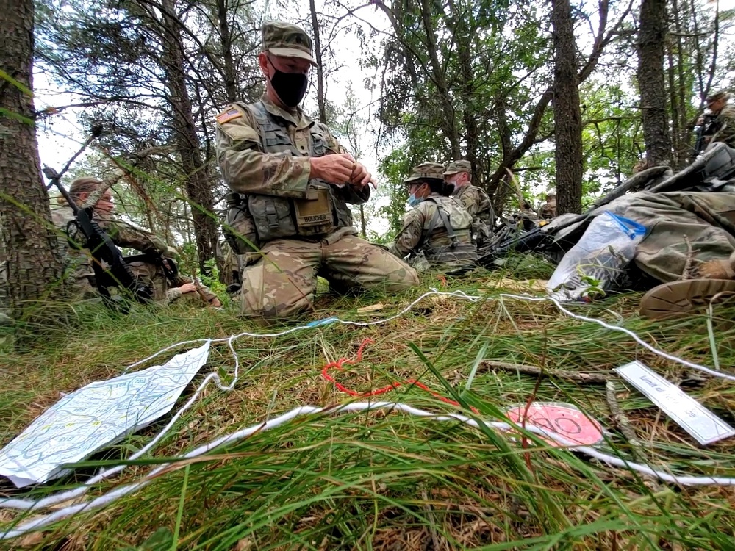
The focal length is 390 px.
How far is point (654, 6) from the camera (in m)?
1.775
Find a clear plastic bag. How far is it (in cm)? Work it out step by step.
Position in the image: (596, 258)
Edges: (556, 299), (633, 221)
Apparent size = √((633 - 556)² + (299 - 221)²) = 110 px
Actual size ≈ 27.1 cm
Depth = focal length × actual size / apparent size = 390 × 27.1 / 110 = 96.1 cm
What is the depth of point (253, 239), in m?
1.286
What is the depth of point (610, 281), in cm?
94.9
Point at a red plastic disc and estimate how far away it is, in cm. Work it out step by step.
Position in the image: (559, 422)
Edges: (508, 410), (601, 433)
Apparent size = √((601 - 508)² + (433 - 410)²) = 96 px
Actual size ≈ 13.5 cm
Depth = focal length × actual size / apparent size = 390 × 13.5 / 96 = 54.8 cm
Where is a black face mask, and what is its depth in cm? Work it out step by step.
Position in the image: (289, 87)
Edges: (268, 59), (300, 101)
Apparent size = √((300 - 268)² + (101 - 59)²) = 53 px
Actual size ≈ 18.0 cm
Depth = focal length × actual size / apparent size = 390 × 18.0 / 53 = 132.5 cm
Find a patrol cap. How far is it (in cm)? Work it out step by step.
Position in the image: (286, 40)
Edges: (260, 29), (315, 62)
Apparent size = √((315 - 260)² + (62 - 29)²) = 64 px
Actual size ≈ 20.7 cm
Depth = focal length × actual size / apparent size = 390 × 20.7 / 64 = 126.1 cm
